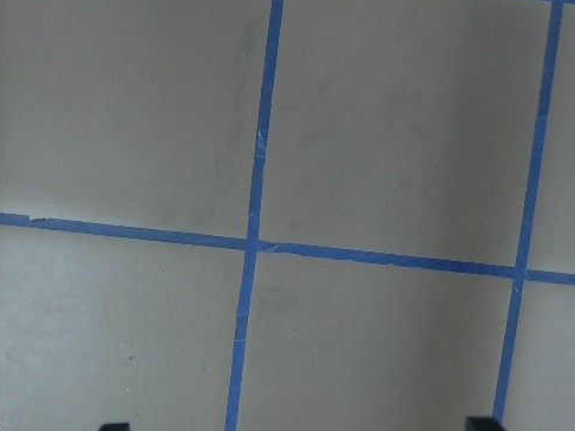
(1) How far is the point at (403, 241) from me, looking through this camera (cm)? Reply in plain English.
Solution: Depth: 48.5 centimeters.
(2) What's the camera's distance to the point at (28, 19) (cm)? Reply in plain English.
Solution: Roughly 44.6 centimeters.
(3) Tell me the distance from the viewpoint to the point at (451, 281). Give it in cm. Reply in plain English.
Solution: It's roughly 49.1 centimeters from the lens.
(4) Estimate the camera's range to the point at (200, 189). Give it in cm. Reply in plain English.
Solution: 46.7 centimeters from the camera.
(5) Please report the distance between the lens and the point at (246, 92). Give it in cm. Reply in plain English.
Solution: 46.6 centimeters, roughly.
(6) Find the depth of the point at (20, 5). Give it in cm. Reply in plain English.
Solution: It's 44.5 centimeters away.
